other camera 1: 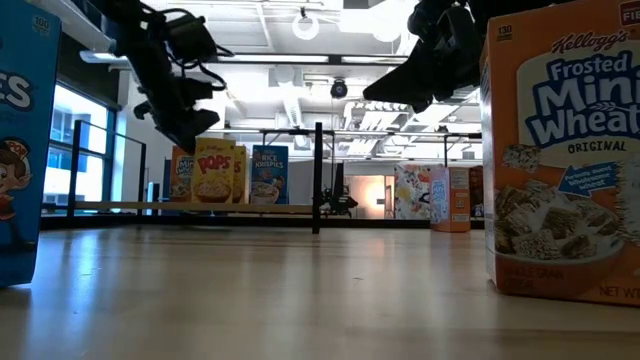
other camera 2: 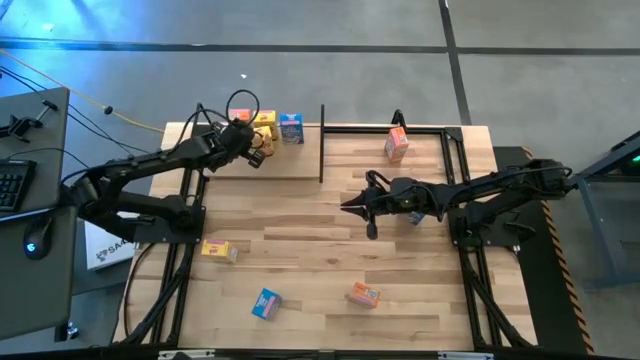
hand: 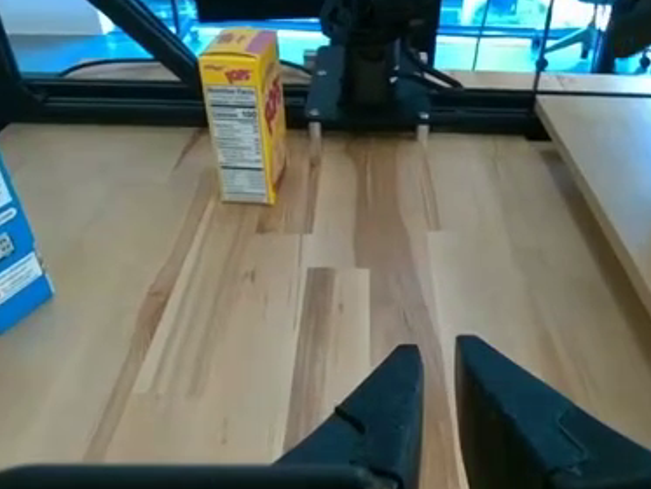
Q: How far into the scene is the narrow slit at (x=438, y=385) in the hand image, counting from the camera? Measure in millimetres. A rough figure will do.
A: approximately 319 mm
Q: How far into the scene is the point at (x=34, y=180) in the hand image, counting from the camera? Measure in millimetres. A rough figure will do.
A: approximately 513 mm
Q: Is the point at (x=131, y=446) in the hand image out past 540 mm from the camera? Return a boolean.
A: false
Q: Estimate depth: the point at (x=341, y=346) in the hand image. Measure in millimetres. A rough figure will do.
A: approximately 347 mm
